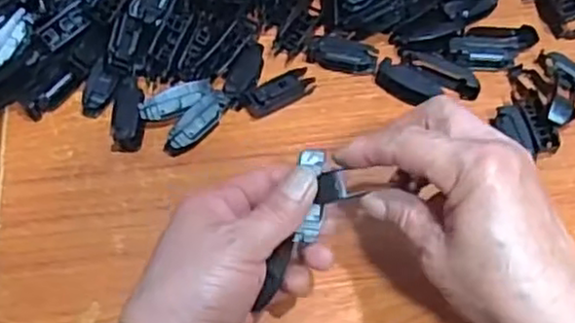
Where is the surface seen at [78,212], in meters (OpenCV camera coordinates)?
(-0.126, 0.031, 0.420)

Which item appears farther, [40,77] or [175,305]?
[40,77]

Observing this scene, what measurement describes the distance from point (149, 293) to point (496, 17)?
0.332 m

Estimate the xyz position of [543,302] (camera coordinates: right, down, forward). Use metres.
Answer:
(0.106, 0.058, 0.282)

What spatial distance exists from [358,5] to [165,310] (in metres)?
0.271

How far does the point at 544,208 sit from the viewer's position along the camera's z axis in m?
0.294

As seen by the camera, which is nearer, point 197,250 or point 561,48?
point 197,250

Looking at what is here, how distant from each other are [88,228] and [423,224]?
205 mm

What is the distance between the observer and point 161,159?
44.0 centimetres

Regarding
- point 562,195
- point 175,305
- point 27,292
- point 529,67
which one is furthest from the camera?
point 529,67

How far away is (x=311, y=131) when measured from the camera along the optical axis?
1.506ft

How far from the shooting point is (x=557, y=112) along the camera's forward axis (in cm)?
44.0

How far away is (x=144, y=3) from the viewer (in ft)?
1.468

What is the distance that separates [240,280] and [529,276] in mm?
129

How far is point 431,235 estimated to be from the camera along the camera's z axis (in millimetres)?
315

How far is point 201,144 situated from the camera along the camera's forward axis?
0.446 meters

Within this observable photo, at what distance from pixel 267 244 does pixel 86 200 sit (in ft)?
0.479

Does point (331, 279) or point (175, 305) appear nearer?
point (175, 305)

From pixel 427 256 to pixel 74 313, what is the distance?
0.203 meters

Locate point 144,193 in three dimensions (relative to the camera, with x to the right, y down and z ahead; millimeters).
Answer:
(-88, 20, 429)

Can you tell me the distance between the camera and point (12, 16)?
459 millimetres

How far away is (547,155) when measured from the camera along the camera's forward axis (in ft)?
1.473

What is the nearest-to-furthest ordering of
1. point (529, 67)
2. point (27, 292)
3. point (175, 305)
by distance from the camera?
point (175, 305) < point (27, 292) < point (529, 67)
